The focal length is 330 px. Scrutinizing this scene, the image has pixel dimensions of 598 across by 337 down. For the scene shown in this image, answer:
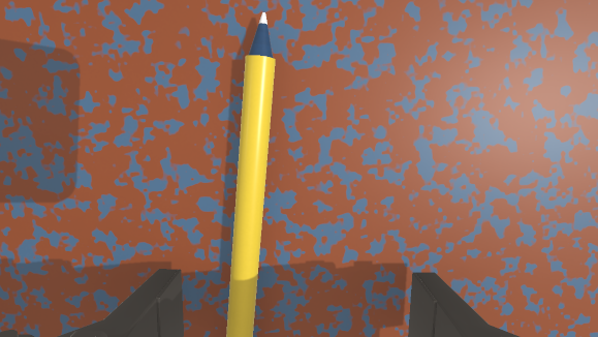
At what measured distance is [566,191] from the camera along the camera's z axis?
10.2 centimetres

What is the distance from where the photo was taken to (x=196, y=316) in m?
0.11

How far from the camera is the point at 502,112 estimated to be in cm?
9.8

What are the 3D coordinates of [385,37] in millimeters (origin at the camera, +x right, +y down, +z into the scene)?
(25, -38, 94)

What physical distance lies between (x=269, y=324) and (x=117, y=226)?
0.188 feet

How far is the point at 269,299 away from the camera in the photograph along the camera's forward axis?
4.16 inches

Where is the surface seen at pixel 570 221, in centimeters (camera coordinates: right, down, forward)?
(8.6, 1.7, 10.3)

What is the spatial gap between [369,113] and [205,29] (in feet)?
0.17

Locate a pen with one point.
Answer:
[250,189]

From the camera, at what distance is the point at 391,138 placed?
9.8cm

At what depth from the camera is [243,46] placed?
9.3cm

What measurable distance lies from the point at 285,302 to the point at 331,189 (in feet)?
0.13

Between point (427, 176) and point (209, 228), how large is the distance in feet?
0.23

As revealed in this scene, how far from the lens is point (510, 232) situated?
0.10 meters

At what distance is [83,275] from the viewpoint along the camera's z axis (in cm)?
10.3
